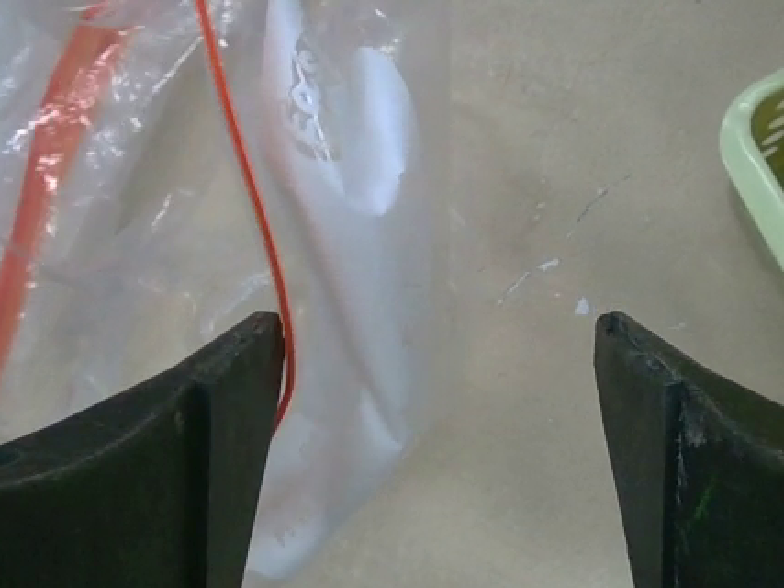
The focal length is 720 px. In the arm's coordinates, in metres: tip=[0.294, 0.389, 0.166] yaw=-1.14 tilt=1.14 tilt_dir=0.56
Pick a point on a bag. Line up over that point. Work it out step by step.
Bag: at (188, 94)
Going straight down, the gripper lands at: (542, 372)
Error right in the image ≈ -0.168 m
Error up in the image ≈ 0.139 m
Image right, in the arm's axes = (cos(yaw), sin(yaw)) = (cos(-1.14), sin(-1.14)) = (0.418, -0.909)
Image up, in the arm's axes = (-sin(yaw), cos(yaw)) = (0.909, 0.418)
Move = error right × image right + error up × image up = -0.168 × (0.418, -0.909) + 0.139 × (0.909, 0.418) = (0.056, 0.211) m
New position = tip + move = (0.294, 0.389) + (0.056, 0.211) = (0.350, 0.600) m
Distance to move = √(0.056² + 0.211²) = 0.218 m
Lined up before moving (within 0.02 m)? 0.218 ≥ 0.02, so no
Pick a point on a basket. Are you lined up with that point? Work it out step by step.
Basket: at (781, 131)
Going straight down, the gripper lands at: (542, 372)
Error right in the image ≈ 0.090 m
Error up in the image ≈ 0.073 m
Image right, in the arm's axes = (cos(yaw), sin(yaw)) = (cos(-1.14), sin(-1.14)) = (0.418, -0.909)
Image up, in the arm's axes = (-sin(yaw), cos(yaw)) = (0.909, 0.418)
Move = error right × image right + error up × image up = 0.090 × (0.418, -0.909) + 0.073 × (0.909, 0.418) = (0.104, -0.051) m
New position = tip + move = (0.294, 0.389) + (0.104, -0.051) = (0.398, 0.338) m
Distance to move = √(0.104² + (-0.051)²) = 0.116 m
Lined up (within 0.02 m)? 0.116 ≥ 0.02, so no
